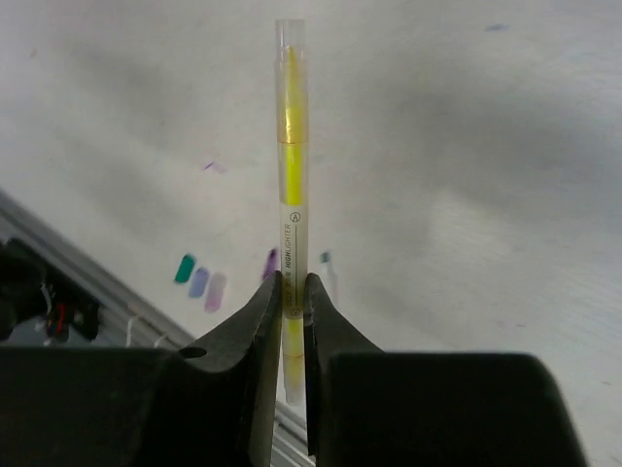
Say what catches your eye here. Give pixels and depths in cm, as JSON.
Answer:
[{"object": "yellow highlighter pen", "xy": [292, 184], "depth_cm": 12.0}]

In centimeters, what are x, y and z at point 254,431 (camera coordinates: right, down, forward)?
(-1.1, 3.8, 7.6)

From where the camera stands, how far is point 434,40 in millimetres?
213

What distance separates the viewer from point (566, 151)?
198 mm

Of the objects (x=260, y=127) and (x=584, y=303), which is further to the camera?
(x=260, y=127)

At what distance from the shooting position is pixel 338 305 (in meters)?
0.300

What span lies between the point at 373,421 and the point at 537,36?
8.90 inches

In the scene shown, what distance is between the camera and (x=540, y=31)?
18.9 centimetres

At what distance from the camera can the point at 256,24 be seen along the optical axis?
26.5cm

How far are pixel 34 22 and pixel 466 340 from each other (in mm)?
502

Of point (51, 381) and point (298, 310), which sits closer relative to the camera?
point (51, 381)

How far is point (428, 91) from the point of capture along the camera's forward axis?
22.3cm

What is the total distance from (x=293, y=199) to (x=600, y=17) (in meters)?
0.177

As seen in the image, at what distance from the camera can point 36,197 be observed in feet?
1.613

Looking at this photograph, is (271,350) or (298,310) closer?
(271,350)

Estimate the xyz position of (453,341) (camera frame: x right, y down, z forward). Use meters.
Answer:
(0.098, 0.070, 0.261)

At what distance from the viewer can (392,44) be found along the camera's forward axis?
22.5 centimetres

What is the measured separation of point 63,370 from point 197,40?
315 millimetres
